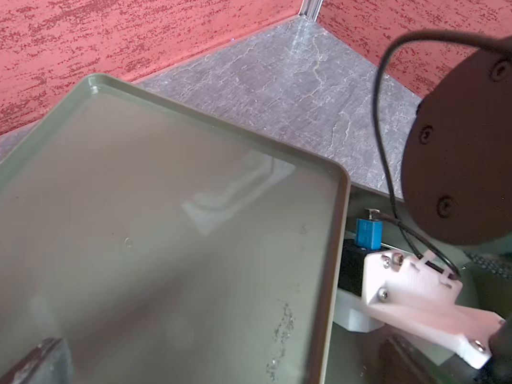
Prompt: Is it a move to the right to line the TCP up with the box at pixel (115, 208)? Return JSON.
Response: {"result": false}

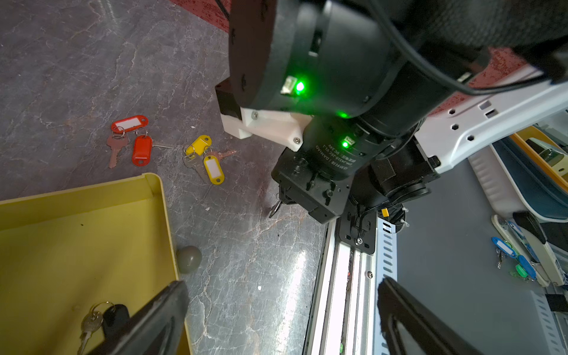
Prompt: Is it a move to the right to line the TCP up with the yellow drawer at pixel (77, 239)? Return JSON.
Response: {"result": false}

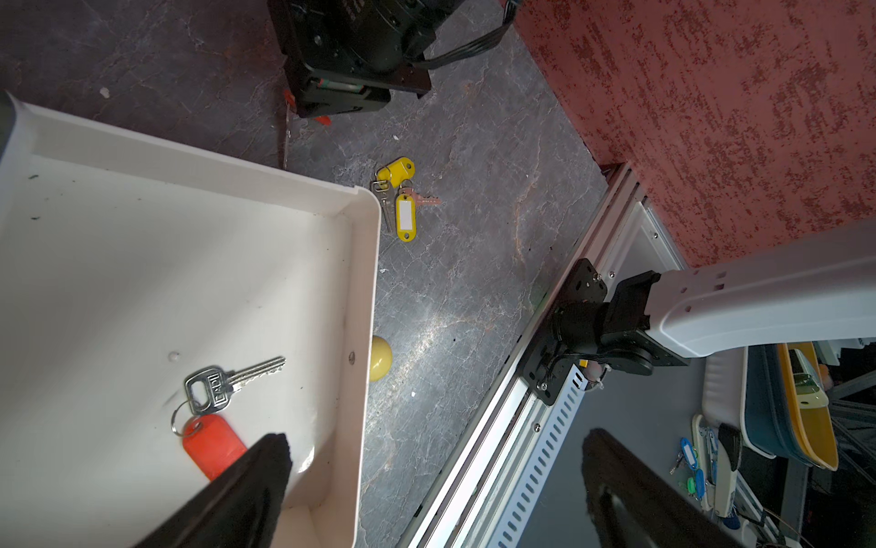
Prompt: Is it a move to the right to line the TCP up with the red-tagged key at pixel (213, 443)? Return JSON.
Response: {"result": false}

